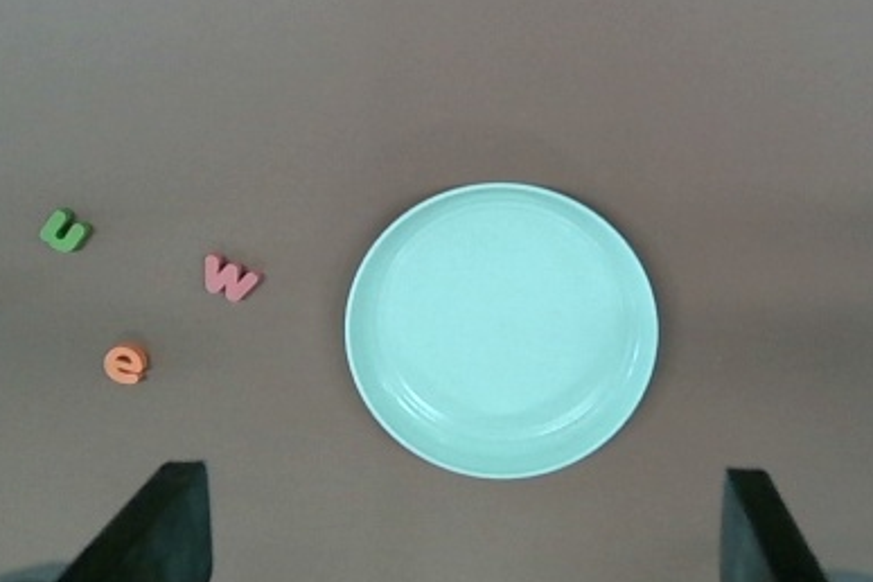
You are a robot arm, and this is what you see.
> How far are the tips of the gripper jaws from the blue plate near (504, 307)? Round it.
About 41 cm from the blue plate near (504, 307).
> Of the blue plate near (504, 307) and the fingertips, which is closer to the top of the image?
The blue plate near (504, 307) is closer to the top edge than the fingertips.
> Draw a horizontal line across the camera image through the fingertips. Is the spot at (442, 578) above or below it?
In the camera image, the spot at (442, 578) is below the fingertips.
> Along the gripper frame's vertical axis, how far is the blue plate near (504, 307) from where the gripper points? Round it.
You'd move 8 cm down.
